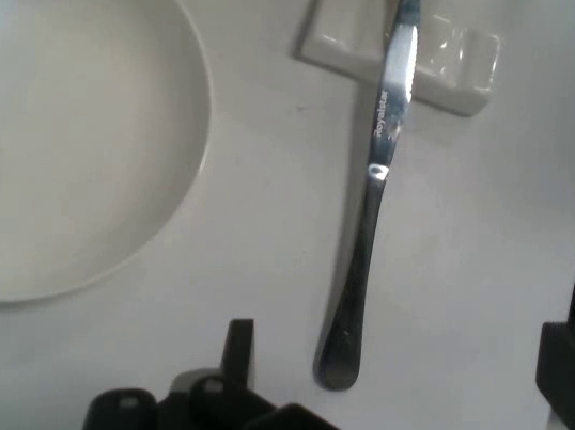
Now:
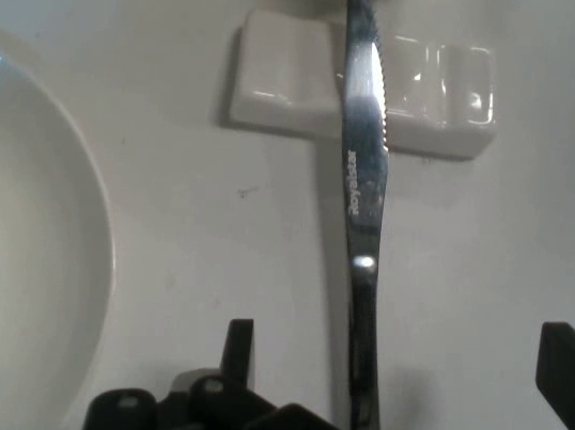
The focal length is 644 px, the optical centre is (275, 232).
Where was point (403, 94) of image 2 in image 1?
[430, 57]
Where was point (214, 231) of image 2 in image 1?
[275, 132]
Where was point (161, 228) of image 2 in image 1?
[238, 123]
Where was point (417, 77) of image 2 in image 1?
[443, 45]
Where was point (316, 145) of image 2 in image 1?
[359, 85]
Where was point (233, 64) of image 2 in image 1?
[309, 13]
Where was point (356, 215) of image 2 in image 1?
[379, 136]
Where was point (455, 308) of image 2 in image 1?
[436, 220]
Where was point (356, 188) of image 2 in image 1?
[382, 118]
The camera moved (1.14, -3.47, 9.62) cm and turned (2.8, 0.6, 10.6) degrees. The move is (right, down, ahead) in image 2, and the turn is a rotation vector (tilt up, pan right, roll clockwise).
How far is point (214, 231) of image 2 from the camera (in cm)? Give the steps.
Same point in image 1: (275, 132)
Lens distortion: small
Without the rotation = (275, 132) rotated by (-2.8, -0.6, -10.6) degrees = (253, 166)
Shift in y = 166 - 231 = -65 px
Pixels from centre = 166 - 232 = -66 px
Depth = (focal length * move down - pixels from centre * move ahead) / shift = (644 * (-3.47) - (-66) * 9.62) / (-65) = (-2234.68 - (-634.92)) / (-65) = -1599.76 / (-65) = 24.6 cm
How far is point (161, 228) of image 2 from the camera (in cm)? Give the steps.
Same point in image 1: (238, 123)
Lens distortion: small
Without the rotation = (238, 123) rotated by (-2.8, -0.6, -10.6) degrees = (215, 164)
Shift in y = 164 - 228 = -64 px
Pixels from centre = 164 - 232 = -68 px
Depth = (focal length * move down - pixels from centre * move ahead) / shift = (644 * (-3.47) - (-68) * 9.62) / (-64) = (-2234.68 - (-654.16)) / (-64) = -1580.52 / (-64) = 24.7 cm
